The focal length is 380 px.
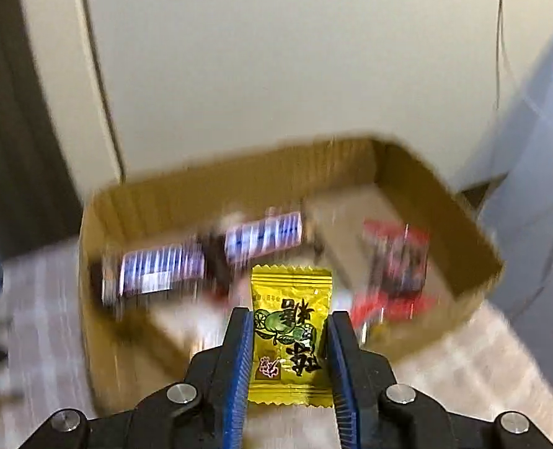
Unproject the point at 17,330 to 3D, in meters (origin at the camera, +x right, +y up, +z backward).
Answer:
(-0.200, -0.082, -0.237)

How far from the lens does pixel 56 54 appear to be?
20.2 cm

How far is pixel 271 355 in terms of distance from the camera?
0.11 metres

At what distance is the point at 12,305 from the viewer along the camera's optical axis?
252mm

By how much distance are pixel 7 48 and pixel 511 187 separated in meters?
0.79

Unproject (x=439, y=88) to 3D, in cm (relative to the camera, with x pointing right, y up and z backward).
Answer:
(18.9, 15.8, -39.4)

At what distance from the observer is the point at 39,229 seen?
1.397ft

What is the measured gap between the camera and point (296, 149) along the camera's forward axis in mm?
304

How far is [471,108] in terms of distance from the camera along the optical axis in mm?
442

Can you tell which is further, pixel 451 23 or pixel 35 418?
pixel 451 23

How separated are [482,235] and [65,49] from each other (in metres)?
0.31

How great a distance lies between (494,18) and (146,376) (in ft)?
1.62

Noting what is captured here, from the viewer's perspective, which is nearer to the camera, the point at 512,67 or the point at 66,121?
the point at 66,121

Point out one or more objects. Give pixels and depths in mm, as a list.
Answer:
- yellow candy packet [289, 329]: 116 mm

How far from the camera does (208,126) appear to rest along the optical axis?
1.020 ft

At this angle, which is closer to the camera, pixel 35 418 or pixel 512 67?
pixel 35 418

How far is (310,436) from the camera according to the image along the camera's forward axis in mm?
204

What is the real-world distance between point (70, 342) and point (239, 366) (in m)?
0.21
